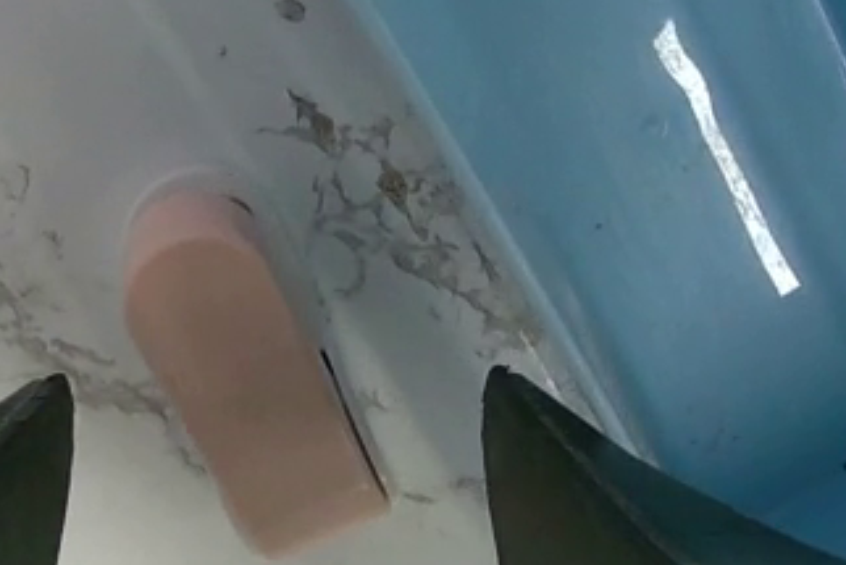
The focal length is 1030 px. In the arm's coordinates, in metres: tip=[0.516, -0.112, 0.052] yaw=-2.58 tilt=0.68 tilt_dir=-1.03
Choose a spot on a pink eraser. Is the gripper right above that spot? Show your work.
Pink eraser: at (208, 316)
Going straight down, the gripper lands at: (274, 397)
Offset right in the image ≈ -0.010 m
Offset up in the image ≈ 0.013 m
Image right, in the arm's axes = (cos(yaw), sin(yaw)) = (cos(-2.58), sin(-2.58)) = (-0.846, -0.533)
Image up, in the arm's axes = (-sin(yaw), cos(yaw)) = (0.533, -0.846)
Move = offset right * image right + offset up * image up = -0.010 * (-0.846, -0.533) + 0.013 * (0.533, -0.846) = (0.015, -0.006) m
Goal = tip + move = (0.516, -0.112) + (0.015, -0.006) = (0.531, -0.118) m
Length of the move = sqrt(0.015^2 + (-0.006)^2) = 0.016 m
Lined up (within 0.02 m)? 0.016 < 0.02, so yes
